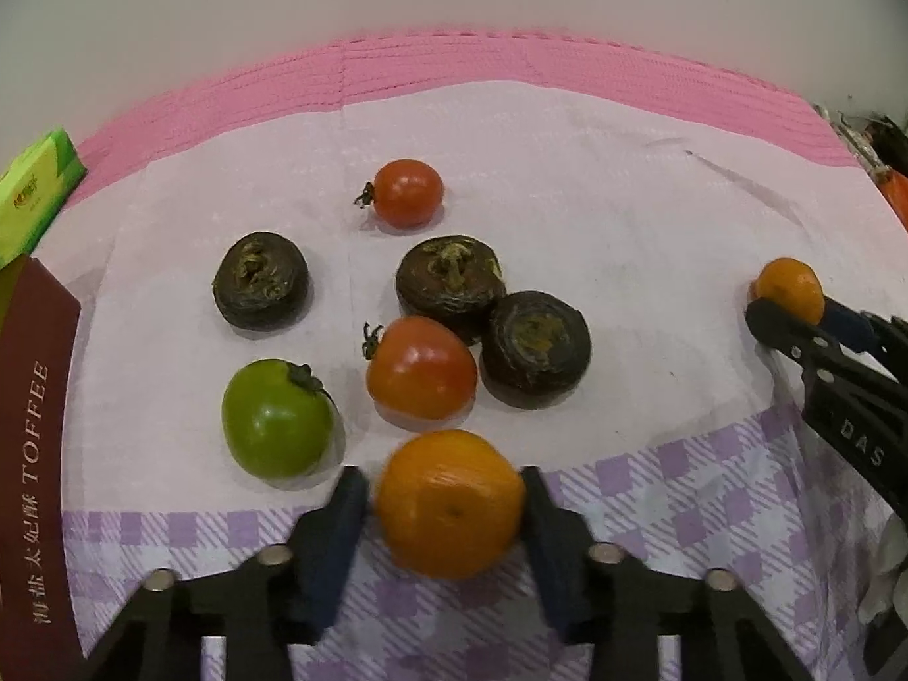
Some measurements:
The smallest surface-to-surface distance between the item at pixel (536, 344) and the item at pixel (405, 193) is 5.9 cm.
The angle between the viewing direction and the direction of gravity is 29 degrees.
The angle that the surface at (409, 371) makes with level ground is 23 degrees.
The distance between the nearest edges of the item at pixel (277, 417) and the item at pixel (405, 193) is 8.1 cm.
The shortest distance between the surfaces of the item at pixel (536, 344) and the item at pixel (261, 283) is 6.9 cm.
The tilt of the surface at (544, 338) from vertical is 79 degrees.
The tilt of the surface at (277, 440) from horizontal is 43 degrees.
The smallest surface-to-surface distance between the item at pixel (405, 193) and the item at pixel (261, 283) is 3.6 cm.
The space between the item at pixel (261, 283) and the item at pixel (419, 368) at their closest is 3.7 cm.
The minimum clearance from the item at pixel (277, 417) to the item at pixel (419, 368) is 1.2 cm.
